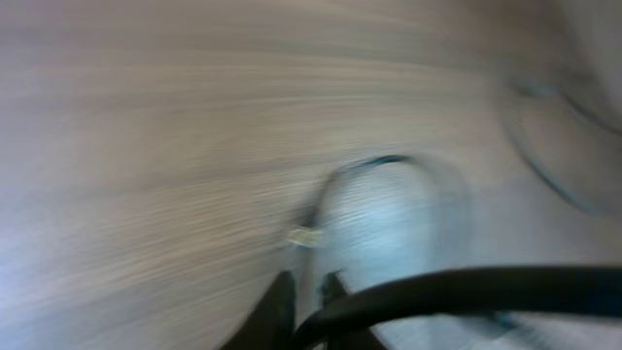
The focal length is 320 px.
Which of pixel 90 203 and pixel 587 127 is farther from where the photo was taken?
pixel 587 127

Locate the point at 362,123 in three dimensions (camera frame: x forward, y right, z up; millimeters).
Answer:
(297, 49, 49)

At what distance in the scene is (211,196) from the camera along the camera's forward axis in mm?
205

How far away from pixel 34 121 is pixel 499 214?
0.41 meters

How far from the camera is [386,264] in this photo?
0.832 ft

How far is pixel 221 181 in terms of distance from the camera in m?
0.21

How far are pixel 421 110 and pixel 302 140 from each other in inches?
6.52

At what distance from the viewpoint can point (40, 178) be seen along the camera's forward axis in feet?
0.54

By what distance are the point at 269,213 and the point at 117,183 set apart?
0.10 m

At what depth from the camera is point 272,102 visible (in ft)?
0.84

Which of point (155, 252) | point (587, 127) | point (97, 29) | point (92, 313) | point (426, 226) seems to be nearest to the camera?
point (92, 313)

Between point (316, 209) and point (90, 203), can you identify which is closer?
point (90, 203)

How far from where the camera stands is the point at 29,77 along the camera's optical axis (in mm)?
179

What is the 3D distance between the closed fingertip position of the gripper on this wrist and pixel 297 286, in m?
0.12

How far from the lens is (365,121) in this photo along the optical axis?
0.986 ft

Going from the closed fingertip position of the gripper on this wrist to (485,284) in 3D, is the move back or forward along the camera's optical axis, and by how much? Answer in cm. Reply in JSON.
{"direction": "back", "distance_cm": 4.3}

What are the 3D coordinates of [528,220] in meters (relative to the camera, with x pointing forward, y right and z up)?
(0.379, 0.263, -0.054)

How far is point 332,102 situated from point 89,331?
235mm

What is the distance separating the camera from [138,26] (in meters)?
0.22

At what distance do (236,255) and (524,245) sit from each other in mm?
332

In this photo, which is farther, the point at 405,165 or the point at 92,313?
the point at 405,165

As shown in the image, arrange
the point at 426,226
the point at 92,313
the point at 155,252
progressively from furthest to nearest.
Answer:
the point at 426,226
the point at 155,252
the point at 92,313

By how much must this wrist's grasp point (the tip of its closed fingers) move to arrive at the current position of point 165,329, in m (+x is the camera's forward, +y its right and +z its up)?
(0.073, -0.077, -0.049)

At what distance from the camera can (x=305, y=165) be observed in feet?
0.82

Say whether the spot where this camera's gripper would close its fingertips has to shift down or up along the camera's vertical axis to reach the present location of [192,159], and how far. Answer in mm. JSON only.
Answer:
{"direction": "up", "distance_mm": 44}

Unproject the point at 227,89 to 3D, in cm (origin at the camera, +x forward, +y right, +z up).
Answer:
(23.9, -6.3, 6.5)

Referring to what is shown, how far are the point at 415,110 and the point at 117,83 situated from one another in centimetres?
27.9
